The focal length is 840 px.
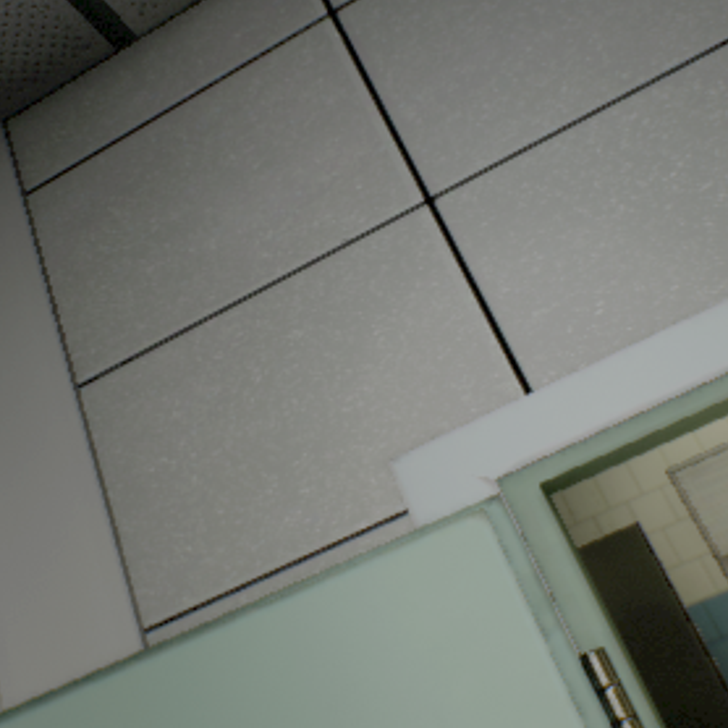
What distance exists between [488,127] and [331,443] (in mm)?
641

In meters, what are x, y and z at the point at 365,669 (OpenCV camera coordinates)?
(0.00, 0.43, 1.24)

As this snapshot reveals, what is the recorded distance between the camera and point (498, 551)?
1249 millimetres

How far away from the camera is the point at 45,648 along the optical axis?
1514 mm

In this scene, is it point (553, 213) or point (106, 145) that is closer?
point (553, 213)

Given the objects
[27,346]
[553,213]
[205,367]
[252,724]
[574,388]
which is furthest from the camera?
[27,346]

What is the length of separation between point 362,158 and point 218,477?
0.66 m

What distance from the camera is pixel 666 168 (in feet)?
4.63

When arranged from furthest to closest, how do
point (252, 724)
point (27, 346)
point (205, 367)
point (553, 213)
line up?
1. point (27, 346)
2. point (205, 367)
3. point (553, 213)
4. point (252, 724)

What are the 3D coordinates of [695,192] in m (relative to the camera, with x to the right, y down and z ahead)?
(0.54, -0.29, 1.39)

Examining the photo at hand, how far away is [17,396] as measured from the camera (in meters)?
1.66

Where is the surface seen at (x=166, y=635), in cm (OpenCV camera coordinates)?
(-35, 47, 148)

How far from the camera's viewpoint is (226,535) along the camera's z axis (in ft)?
4.89

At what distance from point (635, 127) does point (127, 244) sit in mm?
1001

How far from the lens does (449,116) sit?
155 cm

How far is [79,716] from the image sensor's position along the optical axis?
4.29 feet

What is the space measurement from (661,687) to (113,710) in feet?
12.1

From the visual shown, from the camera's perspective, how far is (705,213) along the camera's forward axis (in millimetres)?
1377

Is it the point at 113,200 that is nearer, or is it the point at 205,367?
the point at 205,367

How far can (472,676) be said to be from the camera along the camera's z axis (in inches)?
47.7

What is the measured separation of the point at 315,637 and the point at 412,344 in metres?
0.51

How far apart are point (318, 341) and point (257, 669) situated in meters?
0.56

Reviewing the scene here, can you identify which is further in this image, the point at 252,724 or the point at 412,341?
the point at 412,341
